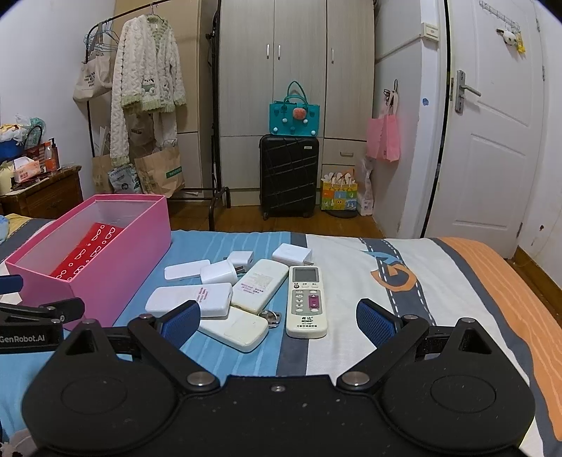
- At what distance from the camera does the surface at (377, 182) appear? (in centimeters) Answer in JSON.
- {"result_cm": 163.4}
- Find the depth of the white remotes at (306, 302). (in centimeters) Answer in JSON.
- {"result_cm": 34.7}
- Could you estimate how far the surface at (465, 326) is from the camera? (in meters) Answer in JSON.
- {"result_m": 0.075}
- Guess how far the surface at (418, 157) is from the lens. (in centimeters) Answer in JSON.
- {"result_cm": 112.5}
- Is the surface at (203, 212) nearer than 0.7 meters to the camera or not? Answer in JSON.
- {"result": false}
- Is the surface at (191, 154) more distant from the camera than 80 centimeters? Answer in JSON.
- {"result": true}
